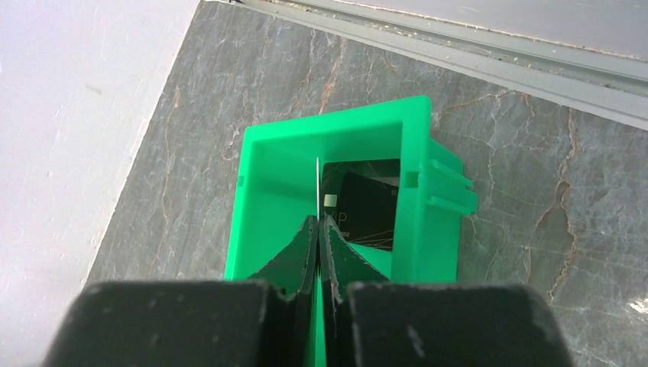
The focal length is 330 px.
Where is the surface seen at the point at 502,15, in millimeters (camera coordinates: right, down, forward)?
(131, -123, 238)

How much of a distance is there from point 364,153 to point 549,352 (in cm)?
17.2

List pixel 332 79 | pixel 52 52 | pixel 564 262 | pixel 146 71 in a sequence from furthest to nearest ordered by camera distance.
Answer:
pixel 146 71 → pixel 52 52 → pixel 332 79 → pixel 564 262

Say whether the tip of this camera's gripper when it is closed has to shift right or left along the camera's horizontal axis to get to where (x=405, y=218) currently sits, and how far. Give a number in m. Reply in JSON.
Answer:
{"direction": "right", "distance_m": 0.034}

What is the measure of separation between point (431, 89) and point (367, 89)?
0.170 feet

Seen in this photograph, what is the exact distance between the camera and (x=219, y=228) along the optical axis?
0.342 metres

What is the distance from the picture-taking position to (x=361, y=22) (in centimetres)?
32.6

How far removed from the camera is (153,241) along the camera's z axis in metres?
0.434

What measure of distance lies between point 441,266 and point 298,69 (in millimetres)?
223

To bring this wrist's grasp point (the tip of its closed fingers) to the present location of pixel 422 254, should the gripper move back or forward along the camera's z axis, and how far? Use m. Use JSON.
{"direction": "back", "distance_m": 0.019}

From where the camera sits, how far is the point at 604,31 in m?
0.197

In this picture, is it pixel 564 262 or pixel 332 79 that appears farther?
pixel 332 79

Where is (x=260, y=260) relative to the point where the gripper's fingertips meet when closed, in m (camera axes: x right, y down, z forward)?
(-0.037, 0.030, 0.055)

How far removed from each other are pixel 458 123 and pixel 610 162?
7.6 centimetres

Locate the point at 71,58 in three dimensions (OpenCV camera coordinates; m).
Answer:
(-0.319, -0.161, 0.416)

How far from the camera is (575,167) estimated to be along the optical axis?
161 millimetres

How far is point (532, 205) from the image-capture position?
0.169 meters

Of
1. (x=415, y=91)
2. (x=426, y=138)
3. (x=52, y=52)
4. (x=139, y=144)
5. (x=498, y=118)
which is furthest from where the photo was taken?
(x=139, y=144)

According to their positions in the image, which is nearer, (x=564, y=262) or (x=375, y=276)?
(x=375, y=276)

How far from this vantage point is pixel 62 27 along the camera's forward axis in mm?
396

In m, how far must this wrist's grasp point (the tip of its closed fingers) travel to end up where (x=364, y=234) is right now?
0.069

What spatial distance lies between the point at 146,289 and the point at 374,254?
0.194 metres

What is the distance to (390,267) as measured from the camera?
0.209m

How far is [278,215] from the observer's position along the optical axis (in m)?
0.216

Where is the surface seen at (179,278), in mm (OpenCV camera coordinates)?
(-164, 107, 376)

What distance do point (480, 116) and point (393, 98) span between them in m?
0.062
